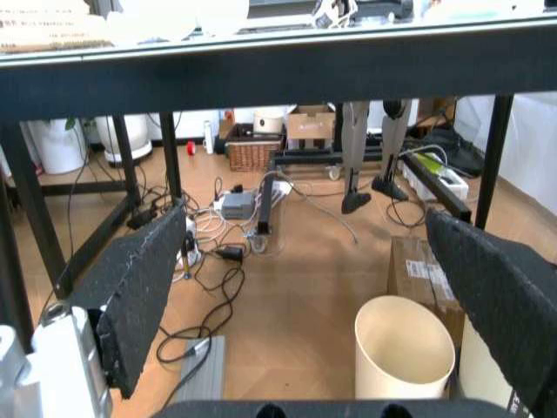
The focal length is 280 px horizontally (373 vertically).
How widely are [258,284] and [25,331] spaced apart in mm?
856

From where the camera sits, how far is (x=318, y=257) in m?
1.38

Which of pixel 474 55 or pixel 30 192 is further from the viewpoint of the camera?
pixel 30 192

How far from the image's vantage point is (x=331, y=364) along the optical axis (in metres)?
0.94

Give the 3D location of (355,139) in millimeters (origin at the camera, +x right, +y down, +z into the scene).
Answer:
(332, -221, 1172)

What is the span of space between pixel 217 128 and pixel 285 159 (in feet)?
3.22

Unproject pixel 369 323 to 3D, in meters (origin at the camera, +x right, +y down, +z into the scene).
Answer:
(0.258, 0.234, 0.771)

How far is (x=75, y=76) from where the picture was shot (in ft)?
0.85

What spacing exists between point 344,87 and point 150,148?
262.6 cm

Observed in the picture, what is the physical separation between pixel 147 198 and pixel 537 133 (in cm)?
235.5

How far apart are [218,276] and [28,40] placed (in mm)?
1011

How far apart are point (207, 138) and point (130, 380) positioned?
2563 millimetres

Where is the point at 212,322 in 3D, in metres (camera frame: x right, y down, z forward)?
(-0.249, 0.332, 1.104)

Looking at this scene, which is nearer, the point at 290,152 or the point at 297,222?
the point at 297,222

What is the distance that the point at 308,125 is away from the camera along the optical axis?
2089 millimetres

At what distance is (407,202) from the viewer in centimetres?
171.6

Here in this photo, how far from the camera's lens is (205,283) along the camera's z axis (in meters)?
1.27

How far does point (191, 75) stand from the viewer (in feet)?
0.83

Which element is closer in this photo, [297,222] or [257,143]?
[297,222]

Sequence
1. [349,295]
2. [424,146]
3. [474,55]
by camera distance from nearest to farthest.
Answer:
[474,55] → [349,295] → [424,146]

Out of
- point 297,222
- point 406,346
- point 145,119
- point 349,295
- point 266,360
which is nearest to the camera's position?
point 406,346

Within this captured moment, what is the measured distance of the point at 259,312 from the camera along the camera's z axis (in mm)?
1132

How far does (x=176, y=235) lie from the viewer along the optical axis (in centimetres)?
11.5
